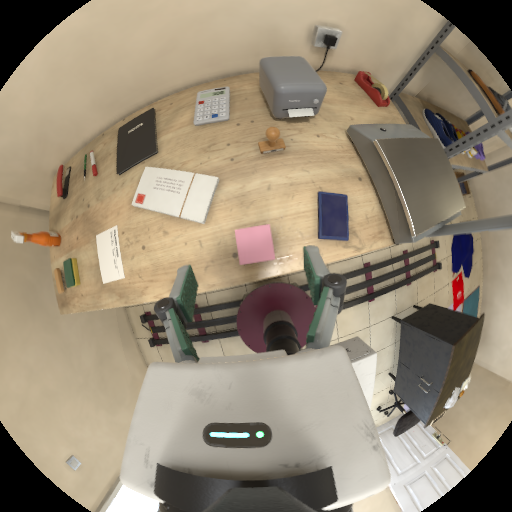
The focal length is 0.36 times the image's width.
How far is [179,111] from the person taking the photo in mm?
401

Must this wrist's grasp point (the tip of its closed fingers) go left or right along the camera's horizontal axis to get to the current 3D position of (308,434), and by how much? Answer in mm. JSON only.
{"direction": "right", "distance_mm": 20}

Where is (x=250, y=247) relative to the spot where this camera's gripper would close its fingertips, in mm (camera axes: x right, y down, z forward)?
(-5, -31, 230)

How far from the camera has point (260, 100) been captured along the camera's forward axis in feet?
1.290

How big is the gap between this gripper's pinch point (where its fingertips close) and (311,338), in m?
0.091

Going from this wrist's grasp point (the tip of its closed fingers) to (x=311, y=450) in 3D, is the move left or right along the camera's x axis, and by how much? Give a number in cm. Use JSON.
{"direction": "right", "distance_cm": 2.1}

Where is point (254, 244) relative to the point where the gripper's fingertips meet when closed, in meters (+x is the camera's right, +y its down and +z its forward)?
(0.004, -0.037, 0.229)

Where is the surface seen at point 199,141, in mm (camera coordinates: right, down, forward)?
(-148, -299, 399)

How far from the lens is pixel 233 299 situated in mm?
1265

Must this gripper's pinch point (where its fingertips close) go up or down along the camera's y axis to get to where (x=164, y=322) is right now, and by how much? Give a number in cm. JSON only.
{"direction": "down", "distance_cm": 3.1}

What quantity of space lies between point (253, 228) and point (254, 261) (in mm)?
70

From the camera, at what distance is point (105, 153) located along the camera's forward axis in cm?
41.0

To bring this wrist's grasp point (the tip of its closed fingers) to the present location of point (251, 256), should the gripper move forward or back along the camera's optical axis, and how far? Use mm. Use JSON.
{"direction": "forward", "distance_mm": 230}

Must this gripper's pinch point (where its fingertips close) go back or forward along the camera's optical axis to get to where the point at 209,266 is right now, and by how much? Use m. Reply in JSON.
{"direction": "forward", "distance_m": 0.243}

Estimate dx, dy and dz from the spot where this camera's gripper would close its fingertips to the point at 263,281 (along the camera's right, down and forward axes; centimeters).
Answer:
(5.9, 16.3, 110.1)

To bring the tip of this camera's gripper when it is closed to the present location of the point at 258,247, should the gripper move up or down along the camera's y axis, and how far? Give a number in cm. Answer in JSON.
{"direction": "up", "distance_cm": 3.1}

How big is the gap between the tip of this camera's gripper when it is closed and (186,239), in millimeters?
293

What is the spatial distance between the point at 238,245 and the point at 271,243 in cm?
7.0

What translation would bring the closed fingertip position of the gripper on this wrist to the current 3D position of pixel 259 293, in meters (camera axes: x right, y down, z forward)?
(0.026, 0.194, 0.841)

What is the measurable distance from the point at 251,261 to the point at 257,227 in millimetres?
73
